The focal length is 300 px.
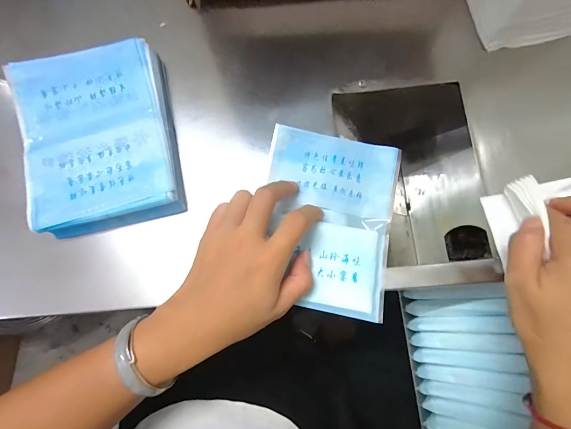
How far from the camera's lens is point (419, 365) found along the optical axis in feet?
1.101

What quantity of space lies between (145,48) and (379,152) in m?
0.247

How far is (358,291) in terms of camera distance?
24.3 centimetres

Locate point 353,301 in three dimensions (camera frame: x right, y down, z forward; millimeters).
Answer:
(56, 71, 243)

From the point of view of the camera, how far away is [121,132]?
0.269 m

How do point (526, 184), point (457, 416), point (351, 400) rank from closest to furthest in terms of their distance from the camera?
1. point (526, 184)
2. point (457, 416)
3. point (351, 400)

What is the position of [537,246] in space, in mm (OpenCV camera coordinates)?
(181, 23, 213)

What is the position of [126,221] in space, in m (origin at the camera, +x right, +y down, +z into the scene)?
(-0.144, 0.006, 0.268)

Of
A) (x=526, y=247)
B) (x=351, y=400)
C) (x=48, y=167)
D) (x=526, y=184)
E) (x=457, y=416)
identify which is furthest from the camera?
(x=351, y=400)

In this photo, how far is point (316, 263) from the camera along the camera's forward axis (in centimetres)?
25.3

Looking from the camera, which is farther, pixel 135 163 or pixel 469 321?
pixel 469 321

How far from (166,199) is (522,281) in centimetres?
28.0

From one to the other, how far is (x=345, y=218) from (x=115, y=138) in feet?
0.719

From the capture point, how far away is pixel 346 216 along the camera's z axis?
27.2cm

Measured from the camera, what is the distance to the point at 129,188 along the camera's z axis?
26.0 cm

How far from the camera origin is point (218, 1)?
1.076ft

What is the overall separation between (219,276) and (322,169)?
0.449ft

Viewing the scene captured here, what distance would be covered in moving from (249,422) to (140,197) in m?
0.246

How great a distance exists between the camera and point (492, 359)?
0.291 m

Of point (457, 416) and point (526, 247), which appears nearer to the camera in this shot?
point (526, 247)

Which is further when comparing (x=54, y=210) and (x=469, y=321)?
(x=469, y=321)

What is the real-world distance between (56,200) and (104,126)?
0.077 metres

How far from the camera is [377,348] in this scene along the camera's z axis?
0.482 metres
